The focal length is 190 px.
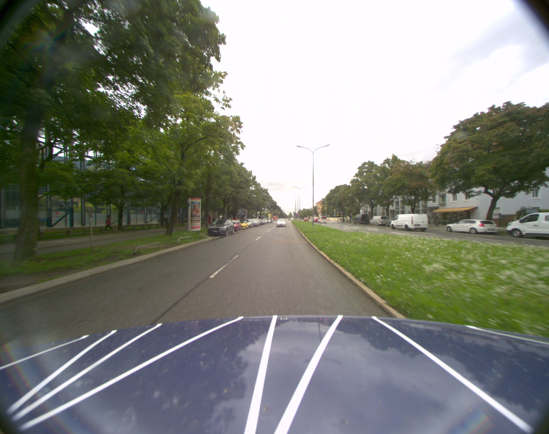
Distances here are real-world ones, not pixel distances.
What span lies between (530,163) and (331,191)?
185ft

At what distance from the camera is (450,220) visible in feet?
108

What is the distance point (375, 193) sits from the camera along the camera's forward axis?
135 ft

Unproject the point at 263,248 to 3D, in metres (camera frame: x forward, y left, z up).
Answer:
(10.80, 0.69, -1.66)

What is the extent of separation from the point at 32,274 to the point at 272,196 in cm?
6687

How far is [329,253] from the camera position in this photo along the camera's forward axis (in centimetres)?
745

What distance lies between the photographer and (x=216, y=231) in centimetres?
1769

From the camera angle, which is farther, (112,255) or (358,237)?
(358,237)

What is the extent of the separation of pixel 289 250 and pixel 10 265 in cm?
984

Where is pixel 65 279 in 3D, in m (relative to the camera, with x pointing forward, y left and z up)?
(5.41, 5.90, -1.69)

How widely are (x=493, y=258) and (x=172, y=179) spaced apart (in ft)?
57.4

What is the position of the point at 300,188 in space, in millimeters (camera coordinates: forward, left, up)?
(53675, -6818, 8597)

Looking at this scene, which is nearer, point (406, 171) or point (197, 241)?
point (197, 241)

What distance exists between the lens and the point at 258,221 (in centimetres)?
3952

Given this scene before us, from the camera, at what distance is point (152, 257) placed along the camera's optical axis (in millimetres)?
8456

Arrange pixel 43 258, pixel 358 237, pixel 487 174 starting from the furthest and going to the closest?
pixel 487 174 > pixel 358 237 > pixel 43 258

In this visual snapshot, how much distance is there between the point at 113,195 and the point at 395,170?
38.1 metres

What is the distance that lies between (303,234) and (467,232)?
18.5 metres

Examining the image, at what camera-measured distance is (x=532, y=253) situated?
6.57 m

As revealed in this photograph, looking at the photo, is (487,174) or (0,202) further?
(0,202)

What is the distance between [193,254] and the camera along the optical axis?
9595 mm

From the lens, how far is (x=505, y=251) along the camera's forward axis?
705 cm

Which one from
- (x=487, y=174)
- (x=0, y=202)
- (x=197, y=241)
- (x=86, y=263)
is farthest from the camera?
(x=0, y=202)
